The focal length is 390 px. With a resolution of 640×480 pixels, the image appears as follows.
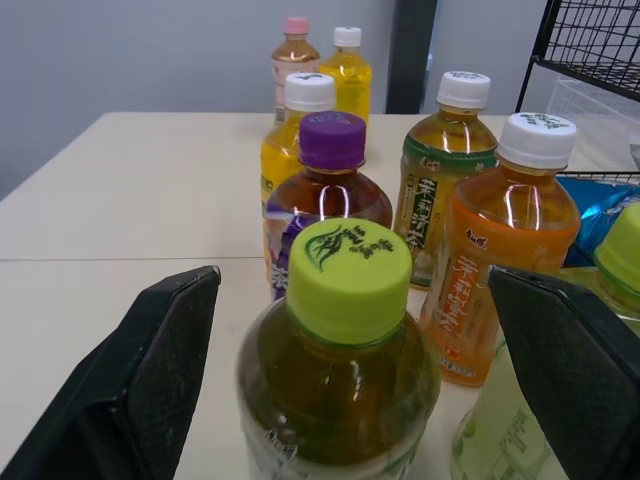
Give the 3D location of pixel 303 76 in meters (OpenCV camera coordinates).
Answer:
(-0.011, -0.094, 0.226)

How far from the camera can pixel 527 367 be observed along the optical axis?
3.29 inches

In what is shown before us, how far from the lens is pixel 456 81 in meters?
0.232

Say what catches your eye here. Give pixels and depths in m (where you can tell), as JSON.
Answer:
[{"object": "white-capped orange drink bottle", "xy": [510, 230], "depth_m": 0.174}, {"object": "cream tabletop", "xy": [130, 191]}, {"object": "purple-capped brown drink bottle", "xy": [329, 195], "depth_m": 0.174}, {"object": "white-capped yellow bottle", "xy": [348, 71], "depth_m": 0.407}, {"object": "black wire basket", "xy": [590, 40]}, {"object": "pink-capped bottle", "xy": [294, 50], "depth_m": 0.462}]

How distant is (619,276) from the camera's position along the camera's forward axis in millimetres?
112

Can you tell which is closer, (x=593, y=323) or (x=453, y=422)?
(x=593, y=323)

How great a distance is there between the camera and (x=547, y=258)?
178 mm

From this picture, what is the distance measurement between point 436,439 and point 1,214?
431mm

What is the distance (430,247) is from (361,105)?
0.213 meters

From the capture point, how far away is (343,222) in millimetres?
105

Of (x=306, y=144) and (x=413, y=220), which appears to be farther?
(x=413, y=220)

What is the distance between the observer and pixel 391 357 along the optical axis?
0.343ft

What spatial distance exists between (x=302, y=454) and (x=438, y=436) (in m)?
0.137

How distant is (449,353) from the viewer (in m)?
0.225

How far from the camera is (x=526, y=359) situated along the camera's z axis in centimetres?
8.4

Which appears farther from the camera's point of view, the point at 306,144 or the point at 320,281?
the point at 306,144

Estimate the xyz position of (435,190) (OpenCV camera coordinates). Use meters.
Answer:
(0.074, -0.033, 0.257)

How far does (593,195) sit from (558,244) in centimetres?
13.9
